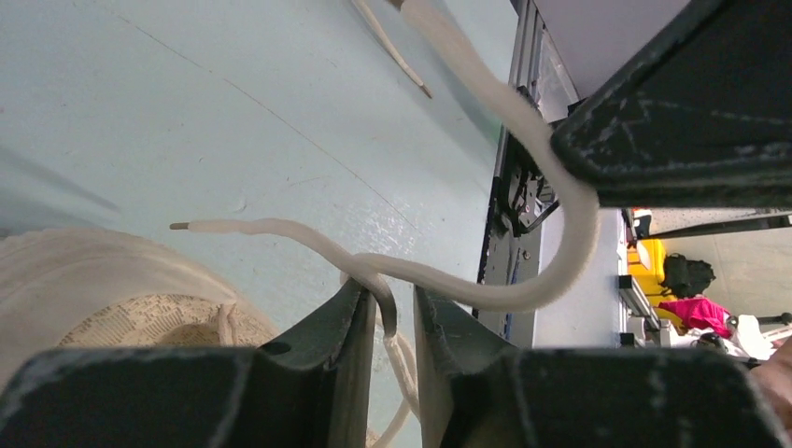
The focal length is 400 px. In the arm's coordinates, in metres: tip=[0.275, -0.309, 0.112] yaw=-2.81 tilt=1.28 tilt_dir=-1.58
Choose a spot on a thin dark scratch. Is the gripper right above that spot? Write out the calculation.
Thin dark scratch: at (232, 84)
Where the gripper would land: (248, 289)
Gap right in the picture ≈ -0.023 m
Gap up in the picture ≈ 0.116 m
Picture right, in the arm's axes = (cos(yaw), sin(yaw)) = (cos(-2.81), sin(-2.81)) = (-0.946, -0.326)
Picture up, in the arm's axes = (-sin(yaw), cos(yaw)) = (0.326, -0.946)
Move = gap right * picture right + gap up * picture up = -0.023 * (-0.946, -0.326) + 0.116 * (0.326, -0.946) = (0.060, -0.102) m
Goal = tip + move = (0.275, -0.309) + (0.060, -0.102) = (0.335, -0.411) m
Distance to move = sqrt(0.060^2 + (-0.102)^2) = 0.118 m
Lined up (within 0.02 m)? 0.118 >= 0.02, so no
